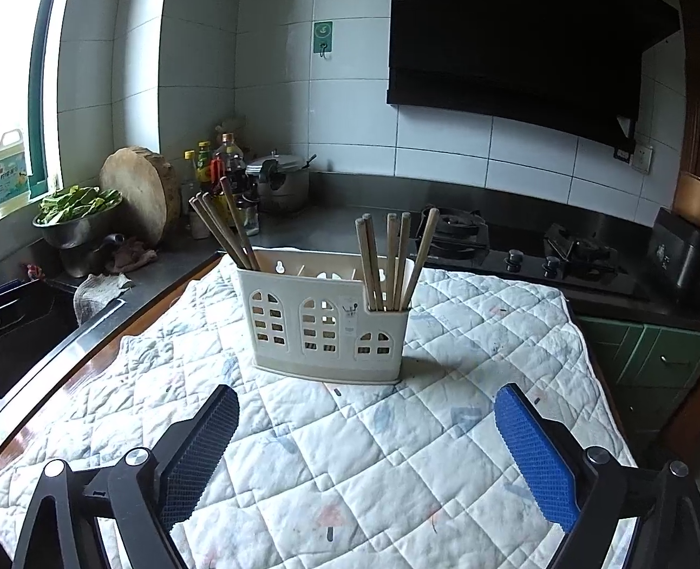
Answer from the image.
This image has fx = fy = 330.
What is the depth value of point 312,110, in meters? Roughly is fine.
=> 1.13
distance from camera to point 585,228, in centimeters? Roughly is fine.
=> 103
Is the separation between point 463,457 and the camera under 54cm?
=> yes
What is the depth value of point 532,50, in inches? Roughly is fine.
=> 30
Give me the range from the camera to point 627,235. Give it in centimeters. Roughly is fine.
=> 98
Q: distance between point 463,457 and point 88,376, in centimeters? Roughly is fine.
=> 54
